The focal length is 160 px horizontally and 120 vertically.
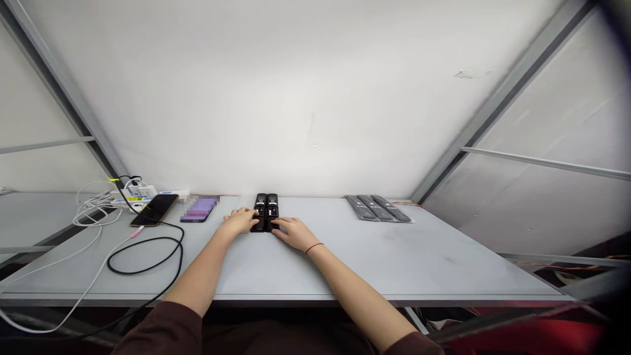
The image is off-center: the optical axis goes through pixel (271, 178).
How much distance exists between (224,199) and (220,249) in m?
0.313

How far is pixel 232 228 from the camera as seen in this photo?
1.159ft

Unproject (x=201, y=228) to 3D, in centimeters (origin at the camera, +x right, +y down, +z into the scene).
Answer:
(-20.5, 19.3, 45.4)

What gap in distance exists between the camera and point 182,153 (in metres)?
0.543

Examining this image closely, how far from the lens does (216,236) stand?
1.103 feet

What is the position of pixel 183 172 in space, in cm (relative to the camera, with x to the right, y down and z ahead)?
(-32.9, -2.8, 58.0)

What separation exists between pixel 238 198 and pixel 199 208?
0.145 meters

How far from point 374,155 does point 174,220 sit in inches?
27.56

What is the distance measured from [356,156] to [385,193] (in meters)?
0.285

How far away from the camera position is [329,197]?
64.8cm

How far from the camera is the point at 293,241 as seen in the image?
0.369 meters

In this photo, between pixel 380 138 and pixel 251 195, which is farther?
pixel 251 195

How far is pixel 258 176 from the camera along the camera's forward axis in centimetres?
58.4

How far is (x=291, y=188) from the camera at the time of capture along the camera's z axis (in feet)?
2.016

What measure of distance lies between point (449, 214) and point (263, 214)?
0.745 metres

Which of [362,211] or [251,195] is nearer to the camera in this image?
[362,211]

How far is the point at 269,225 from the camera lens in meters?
0.460

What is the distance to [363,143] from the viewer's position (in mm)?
494

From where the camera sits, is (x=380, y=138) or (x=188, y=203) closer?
(x=380, y=138)

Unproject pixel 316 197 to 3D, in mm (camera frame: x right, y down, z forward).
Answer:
(184, 109, 649)

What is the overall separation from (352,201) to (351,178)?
111mm
